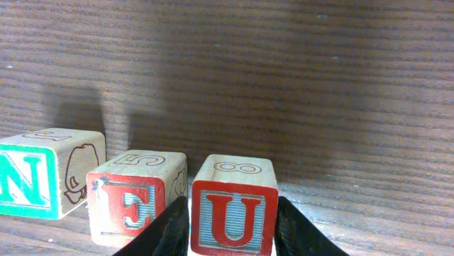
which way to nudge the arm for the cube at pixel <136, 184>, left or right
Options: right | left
left
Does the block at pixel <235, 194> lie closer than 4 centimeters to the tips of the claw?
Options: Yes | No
Yes
